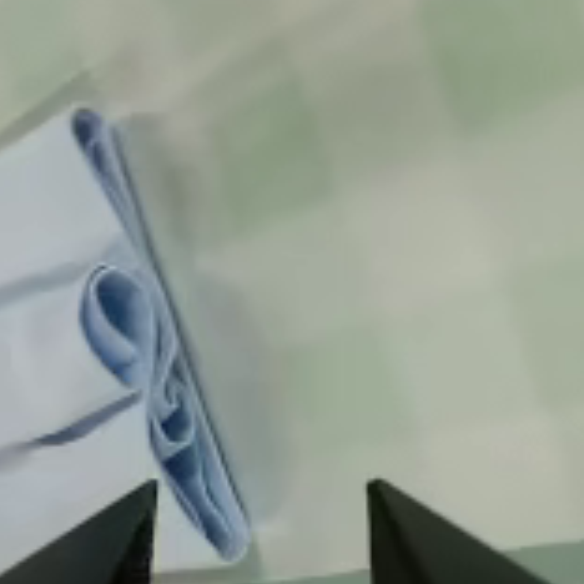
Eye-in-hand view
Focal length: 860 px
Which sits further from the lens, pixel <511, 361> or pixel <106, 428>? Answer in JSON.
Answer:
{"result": "pixel <106, 428>"}
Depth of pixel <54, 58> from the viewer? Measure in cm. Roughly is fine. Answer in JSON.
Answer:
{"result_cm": 32}
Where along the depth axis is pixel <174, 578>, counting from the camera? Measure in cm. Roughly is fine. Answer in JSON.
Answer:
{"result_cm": 35}
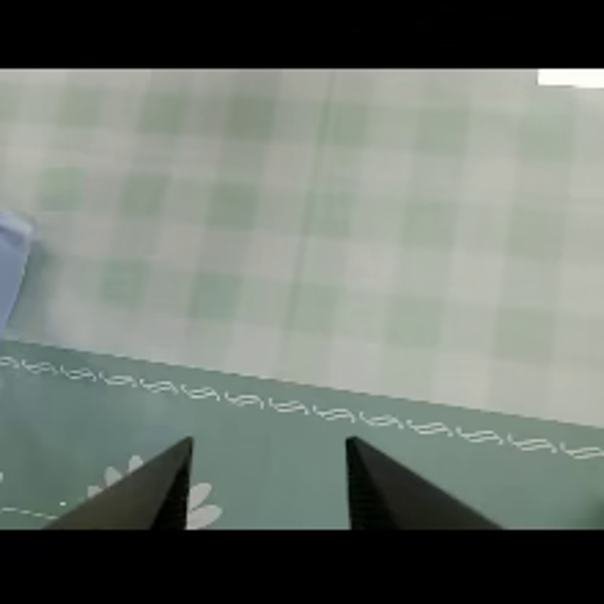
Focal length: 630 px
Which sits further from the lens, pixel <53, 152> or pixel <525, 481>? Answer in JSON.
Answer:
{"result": "pixel <53, 152>"}
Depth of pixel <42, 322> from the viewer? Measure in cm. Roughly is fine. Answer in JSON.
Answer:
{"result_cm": 52}
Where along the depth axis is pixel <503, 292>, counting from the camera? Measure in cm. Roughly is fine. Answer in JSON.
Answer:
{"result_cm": 48}
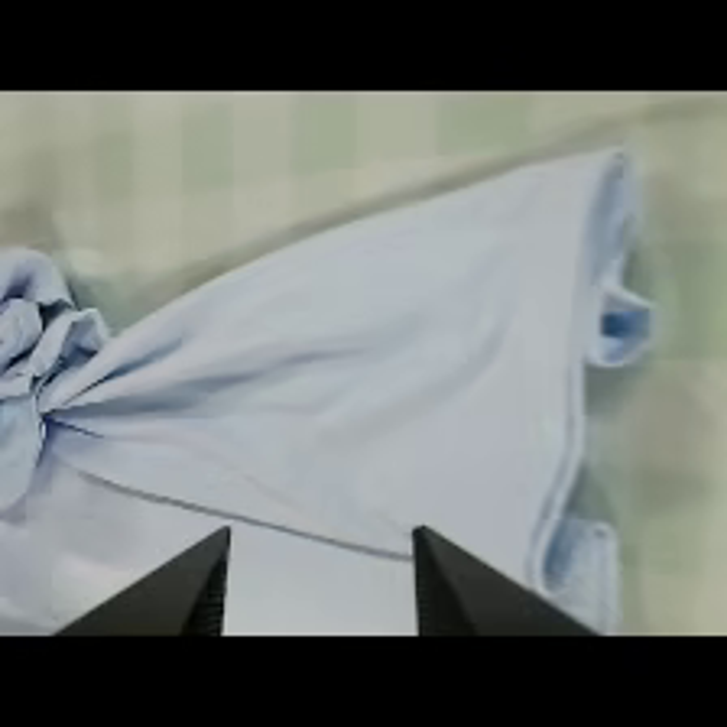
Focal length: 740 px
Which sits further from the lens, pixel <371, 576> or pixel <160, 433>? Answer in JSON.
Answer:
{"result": "pixel <160, 433>"}
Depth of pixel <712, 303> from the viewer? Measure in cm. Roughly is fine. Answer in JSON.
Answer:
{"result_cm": 25}
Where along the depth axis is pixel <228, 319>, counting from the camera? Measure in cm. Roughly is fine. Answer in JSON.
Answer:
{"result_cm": 38}
